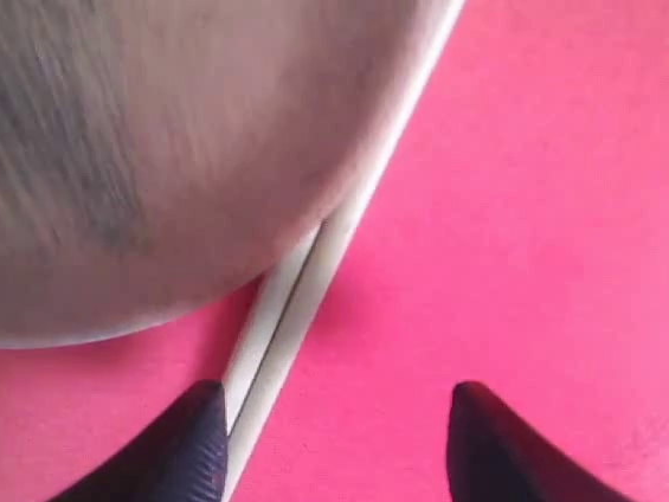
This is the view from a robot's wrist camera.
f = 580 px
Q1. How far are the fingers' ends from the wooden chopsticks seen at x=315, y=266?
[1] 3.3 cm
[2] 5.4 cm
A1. 1

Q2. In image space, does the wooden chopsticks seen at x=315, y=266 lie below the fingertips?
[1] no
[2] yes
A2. 1

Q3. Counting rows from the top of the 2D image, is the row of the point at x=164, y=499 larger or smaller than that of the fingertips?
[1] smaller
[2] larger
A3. 2

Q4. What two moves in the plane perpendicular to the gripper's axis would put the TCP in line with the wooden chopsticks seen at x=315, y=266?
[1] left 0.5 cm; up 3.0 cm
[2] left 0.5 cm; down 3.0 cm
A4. 1

